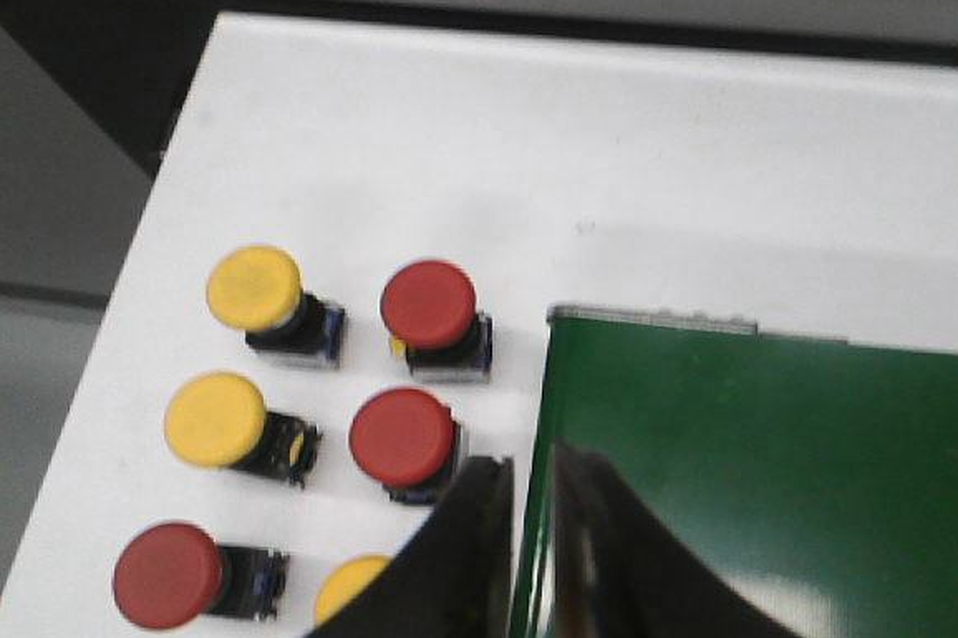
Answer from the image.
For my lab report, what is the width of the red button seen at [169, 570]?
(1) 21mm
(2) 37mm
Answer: (2)
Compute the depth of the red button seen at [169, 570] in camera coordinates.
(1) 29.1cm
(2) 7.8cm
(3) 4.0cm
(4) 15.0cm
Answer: (1)
